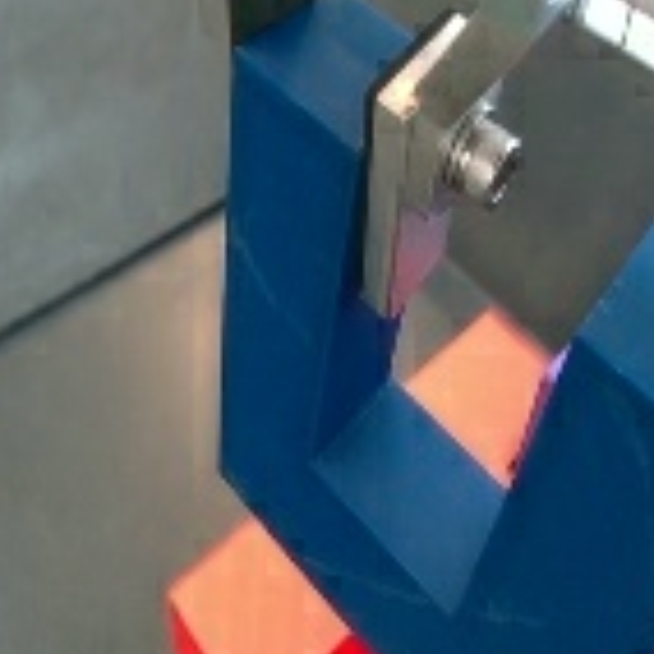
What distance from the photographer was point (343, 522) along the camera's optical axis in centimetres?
15.9

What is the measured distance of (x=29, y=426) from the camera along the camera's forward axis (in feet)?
1.409

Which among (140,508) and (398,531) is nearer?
(398,531)

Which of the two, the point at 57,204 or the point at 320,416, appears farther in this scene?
the point at 57,204

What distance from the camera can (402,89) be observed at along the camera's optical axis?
112 millimetres

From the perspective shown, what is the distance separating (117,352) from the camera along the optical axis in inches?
18.44

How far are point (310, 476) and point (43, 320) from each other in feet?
1.213

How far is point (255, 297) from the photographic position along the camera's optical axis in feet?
0.499

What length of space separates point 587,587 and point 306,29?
88 mm

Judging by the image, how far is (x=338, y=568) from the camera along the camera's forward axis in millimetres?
166

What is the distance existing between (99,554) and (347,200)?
1.028 feet

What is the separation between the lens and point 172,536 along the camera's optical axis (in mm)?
397

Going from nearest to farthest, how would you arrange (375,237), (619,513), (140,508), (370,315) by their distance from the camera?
1. (619,513)
2. (375,237)
3. (370,315)
4. (140,508)

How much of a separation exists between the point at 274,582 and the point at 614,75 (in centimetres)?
29.7

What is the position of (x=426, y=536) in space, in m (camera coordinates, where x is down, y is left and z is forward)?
(0.034, -0.021, 0.154)

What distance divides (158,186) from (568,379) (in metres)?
0.461

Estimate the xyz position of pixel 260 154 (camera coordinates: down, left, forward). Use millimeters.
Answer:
(-24, 13, 135)

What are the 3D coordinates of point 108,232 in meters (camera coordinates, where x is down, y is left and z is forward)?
(-0.050, 0.156, 0.507)

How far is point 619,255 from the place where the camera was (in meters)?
0.453

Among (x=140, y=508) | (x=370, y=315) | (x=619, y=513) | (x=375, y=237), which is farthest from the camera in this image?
(x=140, y=508)

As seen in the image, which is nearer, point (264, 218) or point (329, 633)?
point (264, 218)

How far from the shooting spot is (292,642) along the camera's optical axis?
311 millimetres

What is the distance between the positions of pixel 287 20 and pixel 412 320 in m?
0.377
